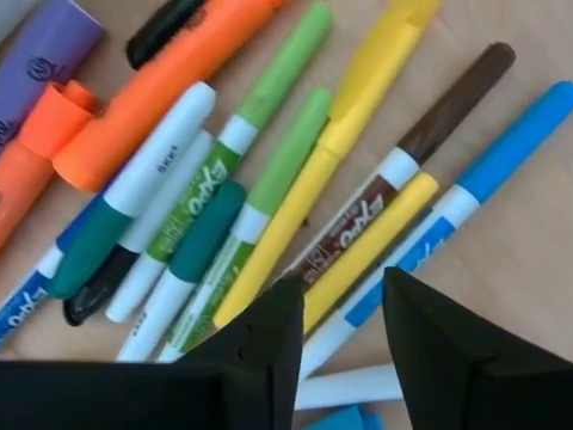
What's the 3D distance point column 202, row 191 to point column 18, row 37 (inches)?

3.7 inches.

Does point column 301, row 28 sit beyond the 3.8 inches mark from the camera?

Yes.

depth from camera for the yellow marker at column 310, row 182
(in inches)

5.4 inches.

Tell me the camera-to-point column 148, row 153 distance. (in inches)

5.2 inches.

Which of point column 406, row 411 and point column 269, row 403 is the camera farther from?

Point column 406, row 411.

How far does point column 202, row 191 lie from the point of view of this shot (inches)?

5.5 inches.

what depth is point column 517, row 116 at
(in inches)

5.3 inches.

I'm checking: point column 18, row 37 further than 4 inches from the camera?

Yes.

